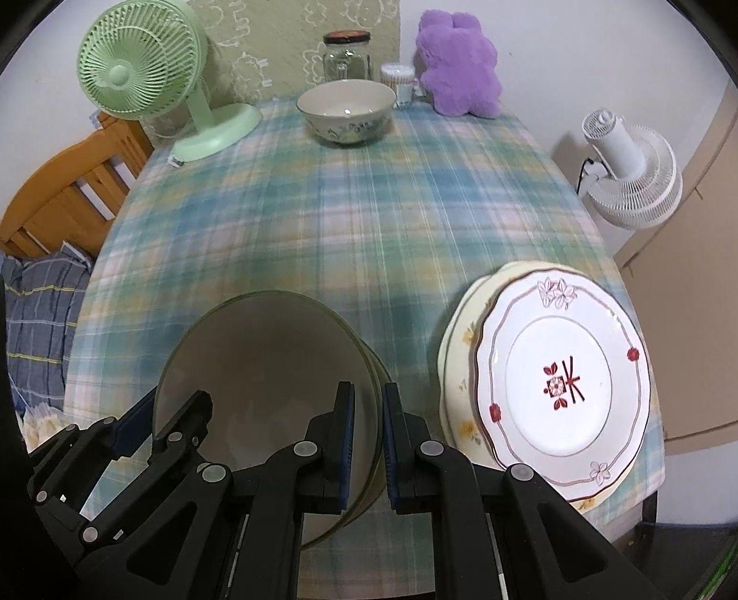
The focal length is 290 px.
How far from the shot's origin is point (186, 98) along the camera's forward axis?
1.051 ft

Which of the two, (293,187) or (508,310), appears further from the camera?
(293,187)

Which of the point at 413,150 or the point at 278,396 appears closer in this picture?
the point at 278,396

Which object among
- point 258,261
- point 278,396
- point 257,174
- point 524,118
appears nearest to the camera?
point 278,396

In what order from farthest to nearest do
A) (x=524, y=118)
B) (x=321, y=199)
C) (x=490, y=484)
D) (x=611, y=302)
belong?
(x=524, y=118) → (x=321, y=199) → (x=611, y=302) → (x=490, y=484)

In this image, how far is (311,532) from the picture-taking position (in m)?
0.092

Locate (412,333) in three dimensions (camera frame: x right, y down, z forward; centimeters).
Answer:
(3.6, 2.7, 23.6)

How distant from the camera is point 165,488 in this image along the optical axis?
0.231 feet

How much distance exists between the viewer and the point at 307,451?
0.074 metres

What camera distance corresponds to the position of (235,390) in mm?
156

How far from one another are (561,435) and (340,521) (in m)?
0.175

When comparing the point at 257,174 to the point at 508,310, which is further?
the point at 257,174

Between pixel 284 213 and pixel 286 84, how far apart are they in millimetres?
363

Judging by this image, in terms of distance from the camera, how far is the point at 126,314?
250 millimetres

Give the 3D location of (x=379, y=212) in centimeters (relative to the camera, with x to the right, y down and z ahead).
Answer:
(1.1, -9.2, 29.9)

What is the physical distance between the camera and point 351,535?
162 mm

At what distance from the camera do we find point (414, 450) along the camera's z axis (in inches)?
3.02

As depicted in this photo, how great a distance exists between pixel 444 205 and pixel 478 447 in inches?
9.66

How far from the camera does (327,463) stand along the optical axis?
0.071 metres

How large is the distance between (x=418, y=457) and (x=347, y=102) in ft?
1.399

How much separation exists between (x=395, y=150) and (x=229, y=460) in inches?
15.08

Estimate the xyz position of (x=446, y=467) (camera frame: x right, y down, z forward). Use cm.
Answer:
(2.1, 4.4, 6.7)

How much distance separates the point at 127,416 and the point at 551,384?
278 mm
